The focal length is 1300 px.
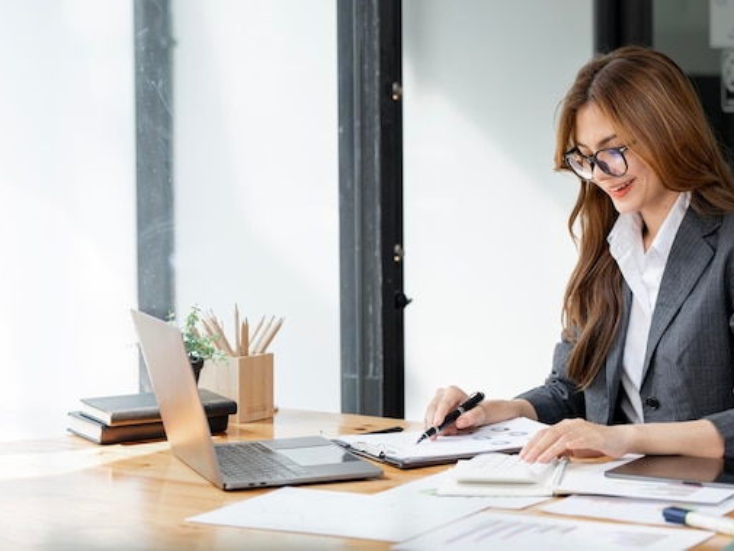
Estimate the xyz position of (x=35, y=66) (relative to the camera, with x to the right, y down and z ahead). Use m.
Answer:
(-0.73, -0.46, 2.89)

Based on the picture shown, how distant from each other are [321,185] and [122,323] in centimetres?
81

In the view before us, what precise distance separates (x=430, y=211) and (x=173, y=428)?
2060mm

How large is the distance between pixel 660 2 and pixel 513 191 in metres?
0.84

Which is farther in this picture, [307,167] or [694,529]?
[307,167]

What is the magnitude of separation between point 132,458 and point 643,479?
902 mm

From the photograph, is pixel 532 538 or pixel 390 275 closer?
pixel 532 538

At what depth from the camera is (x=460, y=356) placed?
13.8 ft

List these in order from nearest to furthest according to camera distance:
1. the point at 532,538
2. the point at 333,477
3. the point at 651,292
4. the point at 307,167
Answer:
the point at 532,538
the point at 333,477
the point at 651,292
the point at 307,167

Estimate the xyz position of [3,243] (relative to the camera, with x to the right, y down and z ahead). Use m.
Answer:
(-0.79, -0.07, 2.84)

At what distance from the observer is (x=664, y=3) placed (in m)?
4.42

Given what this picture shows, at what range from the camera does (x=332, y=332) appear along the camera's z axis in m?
3.73

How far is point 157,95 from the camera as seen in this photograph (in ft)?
10.4

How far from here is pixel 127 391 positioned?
314 cm

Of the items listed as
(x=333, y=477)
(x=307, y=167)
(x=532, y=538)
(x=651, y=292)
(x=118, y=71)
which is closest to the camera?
(x=532, y=538)

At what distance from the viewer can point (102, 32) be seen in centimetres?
304

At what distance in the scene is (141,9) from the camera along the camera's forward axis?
3139 mm

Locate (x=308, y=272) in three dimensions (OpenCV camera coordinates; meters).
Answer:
(-0.16, -0.01, 3.64)

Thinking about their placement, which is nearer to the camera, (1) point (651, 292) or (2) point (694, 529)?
(2) point (694, 529)

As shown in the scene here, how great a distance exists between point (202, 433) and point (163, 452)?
1.30 feet

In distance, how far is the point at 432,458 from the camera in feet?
6.96

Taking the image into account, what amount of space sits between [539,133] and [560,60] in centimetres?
26

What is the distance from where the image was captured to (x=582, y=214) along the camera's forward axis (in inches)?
106
